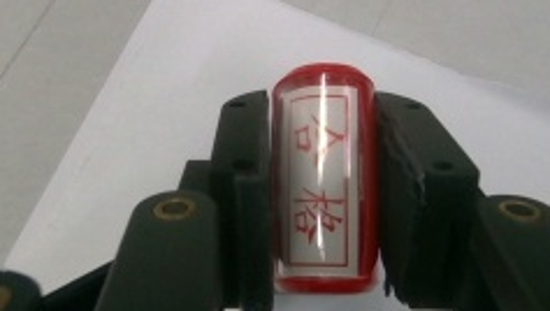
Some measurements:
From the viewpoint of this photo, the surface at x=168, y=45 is 15.3 cm away.
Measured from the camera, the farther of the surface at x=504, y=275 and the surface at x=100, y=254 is the surface at x=100, y=254.
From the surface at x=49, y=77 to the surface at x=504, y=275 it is 13.4 cm.
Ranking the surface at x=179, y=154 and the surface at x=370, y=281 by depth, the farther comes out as the surface at x=179, y=154.
